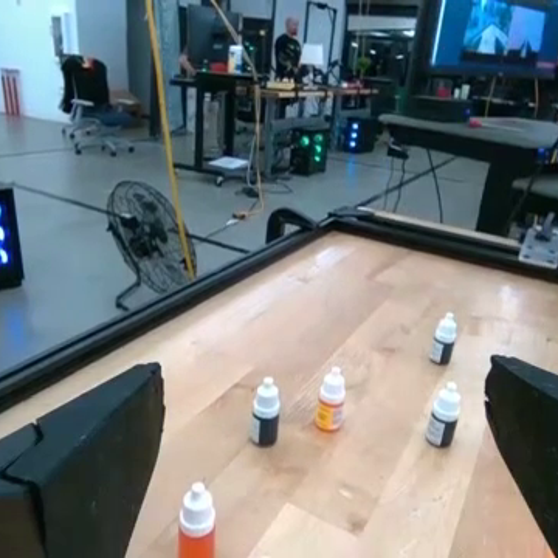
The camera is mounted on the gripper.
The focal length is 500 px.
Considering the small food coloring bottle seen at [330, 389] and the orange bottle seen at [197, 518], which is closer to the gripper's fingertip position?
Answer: The orange bottle
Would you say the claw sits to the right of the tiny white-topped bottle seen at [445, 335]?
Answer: No
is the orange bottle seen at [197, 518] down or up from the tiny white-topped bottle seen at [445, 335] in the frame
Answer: Down
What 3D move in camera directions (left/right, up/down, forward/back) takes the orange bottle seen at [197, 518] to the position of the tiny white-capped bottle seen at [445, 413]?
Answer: 16.0 centimetres to the right; 2.7 centimetres up; 10.2 centimetres forward
